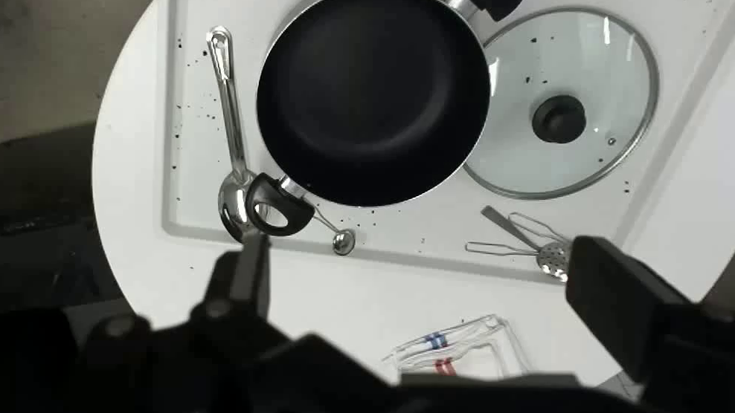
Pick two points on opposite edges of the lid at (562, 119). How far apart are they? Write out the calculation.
True size: about 24.9 cm
Opposite edges: (549, 198), (581, 9)
Size in the image = sqrt((581 - 549)^2 + (198 - 9)^2) = 192 px
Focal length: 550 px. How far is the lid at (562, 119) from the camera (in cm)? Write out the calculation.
Depth = focal length * true size / size in the image = 550 * 24.9 / 192 = 71.3 cm
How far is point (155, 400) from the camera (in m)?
0.107
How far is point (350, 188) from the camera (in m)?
0.698
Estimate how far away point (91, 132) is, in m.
1.512
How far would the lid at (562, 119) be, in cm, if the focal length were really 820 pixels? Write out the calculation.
Depth = focal length * true size / size in the image = 820 * 24.9 / 192 = 106.3 cm
